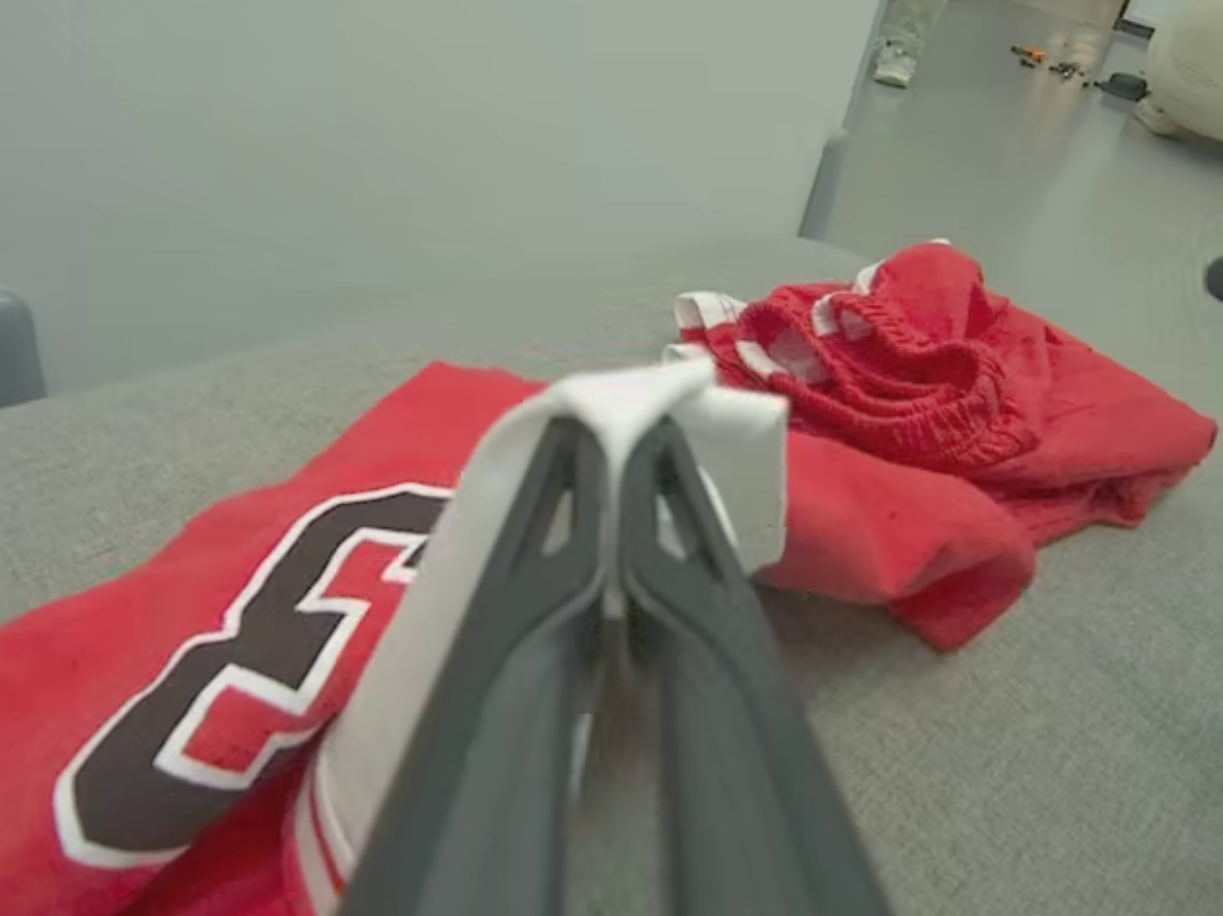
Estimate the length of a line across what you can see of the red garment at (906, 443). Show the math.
Actual size ≈ 15.6 cm
Endpoints: (691, 296), (1049, 540)
Size in pixels = sqrt((1049 - 691)^2 + (540 - 296)^2) = 433 px
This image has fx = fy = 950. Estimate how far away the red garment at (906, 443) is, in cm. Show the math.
Distance = focal length * actual size / size in pixels = 950 * 15.6 / 433 = 34.2 cm
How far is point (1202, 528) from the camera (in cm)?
35.1
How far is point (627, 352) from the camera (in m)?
0.389
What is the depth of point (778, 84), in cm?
101.9
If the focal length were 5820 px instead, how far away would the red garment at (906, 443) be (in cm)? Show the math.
Distance = focal length * actual size / size in pixels = 5820 * 15.6 / 433 = 209.7 cm
